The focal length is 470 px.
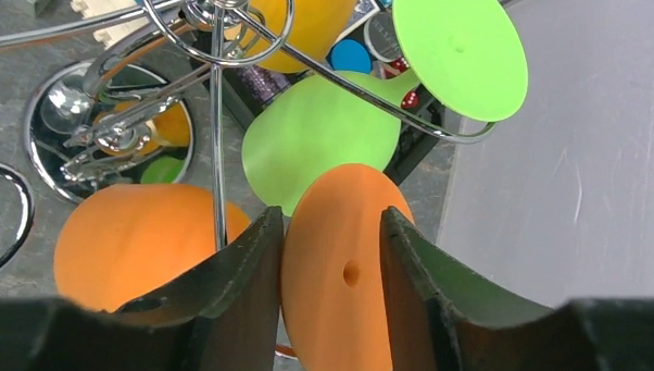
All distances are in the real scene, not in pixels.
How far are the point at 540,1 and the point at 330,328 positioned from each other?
69.9 centimetres

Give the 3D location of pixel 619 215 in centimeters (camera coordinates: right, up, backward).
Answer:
(30.0, -3.1, -47.3)

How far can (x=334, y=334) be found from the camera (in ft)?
0.467

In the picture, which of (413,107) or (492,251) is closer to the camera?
(413,107)

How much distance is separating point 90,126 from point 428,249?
38.6cm

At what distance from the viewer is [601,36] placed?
567mm

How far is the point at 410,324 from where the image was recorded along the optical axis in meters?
0.087

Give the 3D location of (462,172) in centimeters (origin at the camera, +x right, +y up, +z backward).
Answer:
(19.2, 1.9, -66.2)

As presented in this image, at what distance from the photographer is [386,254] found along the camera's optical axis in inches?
4.94

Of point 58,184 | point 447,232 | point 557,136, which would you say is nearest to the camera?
point 58,184

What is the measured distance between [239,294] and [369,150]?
0.184m

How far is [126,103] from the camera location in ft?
1.397

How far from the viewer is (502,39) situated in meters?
0.206

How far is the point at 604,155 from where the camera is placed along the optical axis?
20.05 inches

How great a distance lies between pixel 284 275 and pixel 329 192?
31 millimetres

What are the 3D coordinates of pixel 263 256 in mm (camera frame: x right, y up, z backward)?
(-14, -16, -106)

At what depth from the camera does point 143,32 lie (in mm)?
176

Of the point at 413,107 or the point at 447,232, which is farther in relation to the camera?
the point at 447,232

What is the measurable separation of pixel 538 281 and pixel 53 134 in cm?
50.8

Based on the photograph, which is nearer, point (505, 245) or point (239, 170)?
point (239, 170)

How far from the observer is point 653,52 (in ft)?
1.645

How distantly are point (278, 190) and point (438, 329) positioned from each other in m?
0.227

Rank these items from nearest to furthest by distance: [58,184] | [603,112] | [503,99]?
[503,99]
[58,184]
[603,112]
